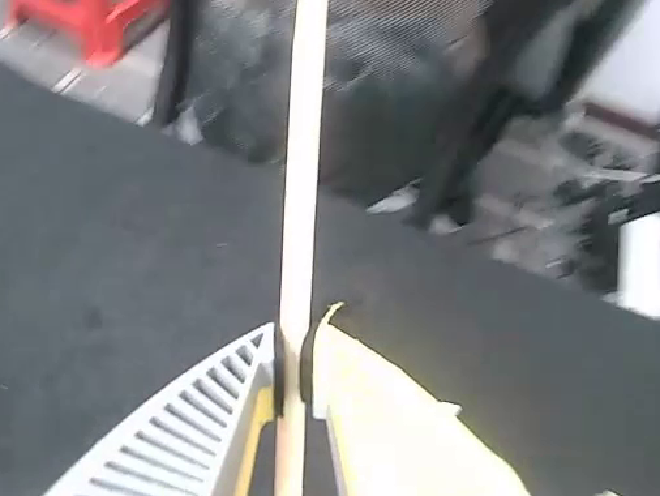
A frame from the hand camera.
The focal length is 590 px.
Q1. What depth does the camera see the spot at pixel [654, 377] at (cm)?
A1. 46.5

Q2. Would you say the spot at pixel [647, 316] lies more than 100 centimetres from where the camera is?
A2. No.

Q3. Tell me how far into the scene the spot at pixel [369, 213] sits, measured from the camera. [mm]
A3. 493

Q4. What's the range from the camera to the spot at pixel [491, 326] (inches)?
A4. 18.1

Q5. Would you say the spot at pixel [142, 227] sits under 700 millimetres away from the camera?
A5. Yes.

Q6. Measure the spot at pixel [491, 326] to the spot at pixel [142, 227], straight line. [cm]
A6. 27.6

